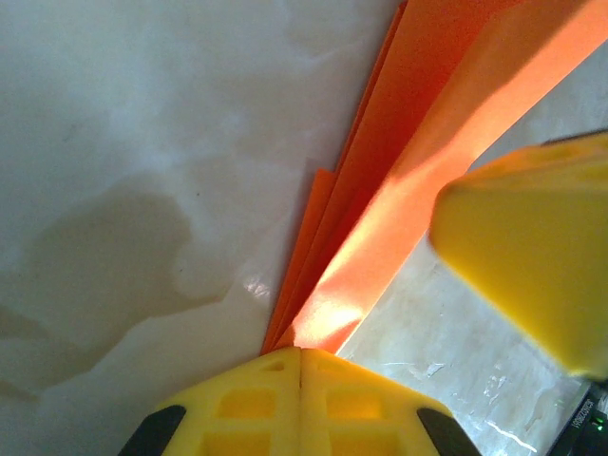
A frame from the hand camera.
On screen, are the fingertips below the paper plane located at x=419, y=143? yes
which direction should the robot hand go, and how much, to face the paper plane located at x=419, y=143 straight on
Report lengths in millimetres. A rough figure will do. right 32 mm and up 49 mm
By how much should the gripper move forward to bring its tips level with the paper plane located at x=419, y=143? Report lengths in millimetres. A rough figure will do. 32 mm
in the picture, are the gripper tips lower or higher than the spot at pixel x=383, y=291 lower
